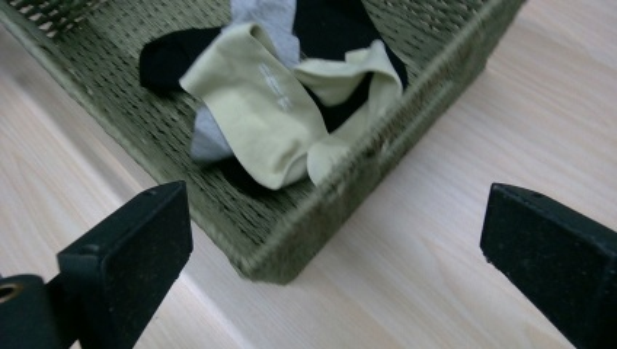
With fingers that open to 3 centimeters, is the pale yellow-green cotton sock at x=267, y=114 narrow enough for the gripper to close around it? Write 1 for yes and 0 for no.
0
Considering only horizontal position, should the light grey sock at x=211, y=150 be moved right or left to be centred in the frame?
Right.
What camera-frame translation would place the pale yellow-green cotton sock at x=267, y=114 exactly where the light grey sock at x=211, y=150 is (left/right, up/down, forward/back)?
Left: 4.4 centimeters, down: 3.0 centimeters and back: 0.3 centimeters.
